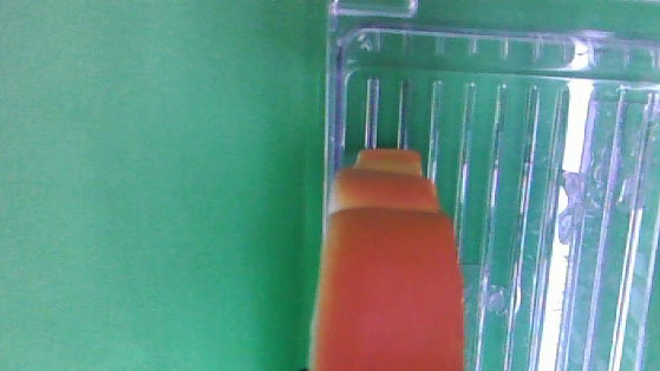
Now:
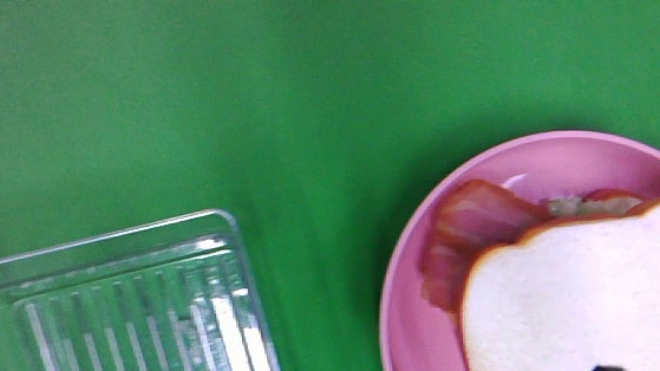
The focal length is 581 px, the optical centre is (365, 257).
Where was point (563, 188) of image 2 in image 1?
out of view
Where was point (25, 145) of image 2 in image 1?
out of view
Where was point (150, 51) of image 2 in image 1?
out of view
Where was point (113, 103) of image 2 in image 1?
out of view
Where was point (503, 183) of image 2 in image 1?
out of view
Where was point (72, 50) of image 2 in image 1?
out of view
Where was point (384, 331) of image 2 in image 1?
out of view
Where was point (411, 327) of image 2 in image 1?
out of view
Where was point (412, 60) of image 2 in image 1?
out of view
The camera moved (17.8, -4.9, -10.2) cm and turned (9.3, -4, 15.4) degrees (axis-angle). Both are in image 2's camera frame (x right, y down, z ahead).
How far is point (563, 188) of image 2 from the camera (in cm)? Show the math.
In image 1: out of view, so can't triangulate
Depth by eye ≈ 31.6 cm
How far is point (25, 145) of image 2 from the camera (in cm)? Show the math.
In image 1: out of view, so can't triangulate
Depth by eye ≈ 29.7 cm
